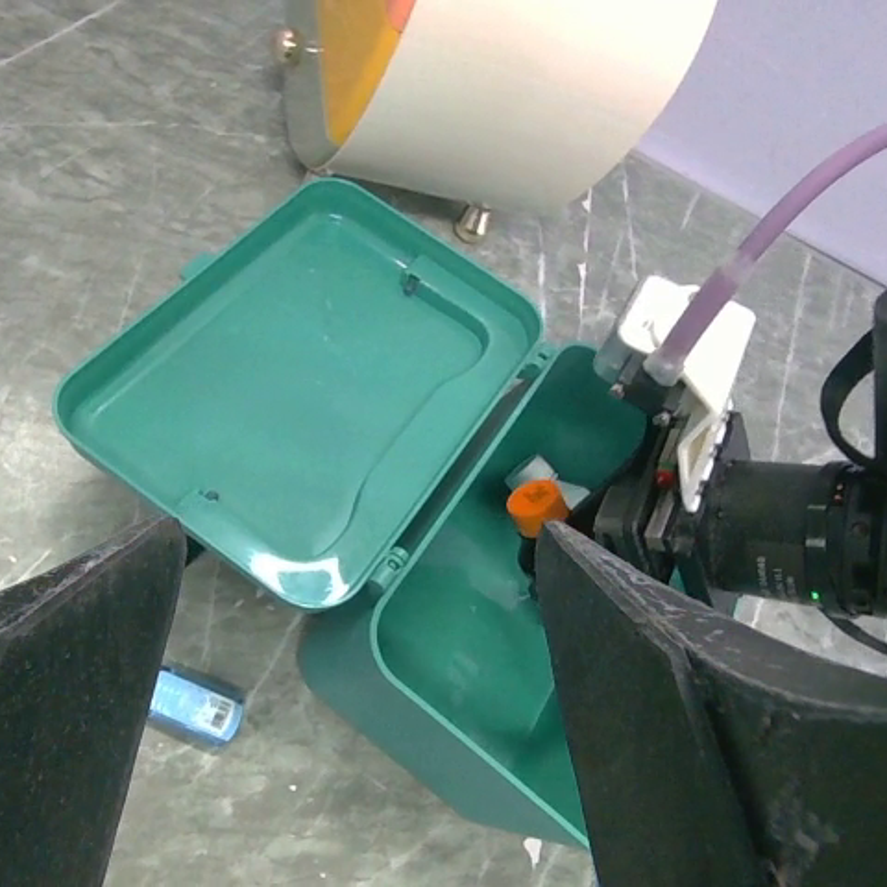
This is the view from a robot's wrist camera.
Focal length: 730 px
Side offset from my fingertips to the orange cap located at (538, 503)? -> Right 0.075 meters.
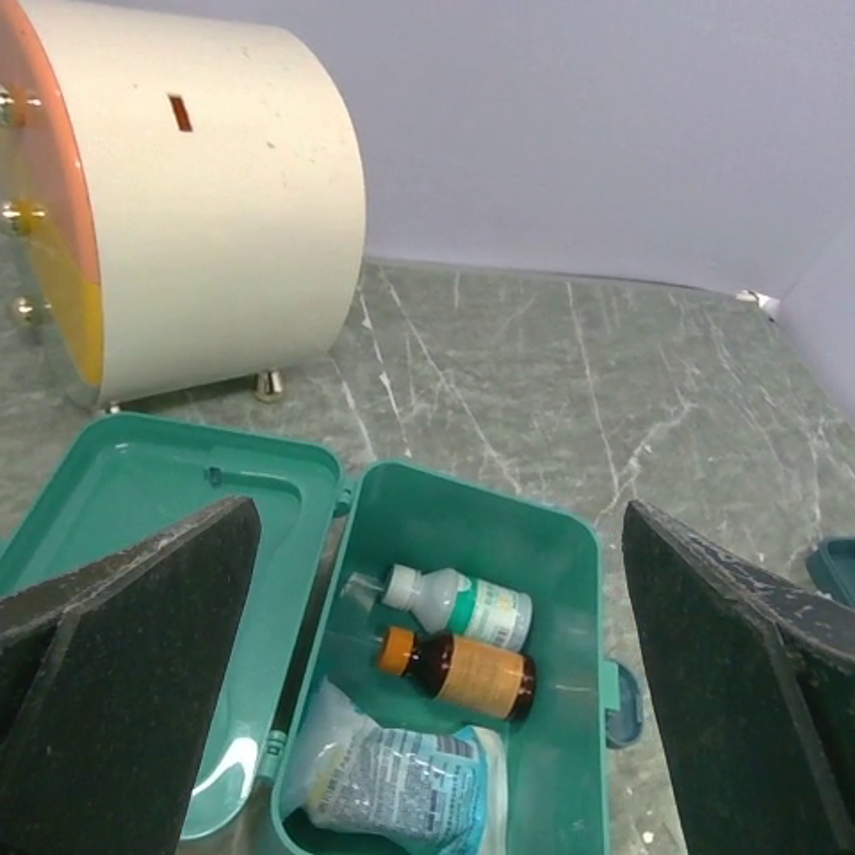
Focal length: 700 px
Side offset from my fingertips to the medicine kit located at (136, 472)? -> Left 0.199 meters.
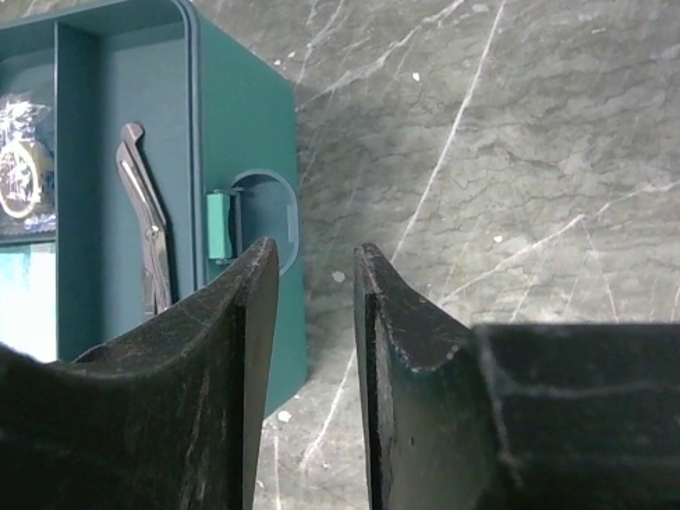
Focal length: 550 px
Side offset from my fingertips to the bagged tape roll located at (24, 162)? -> Left 0.148 meters.
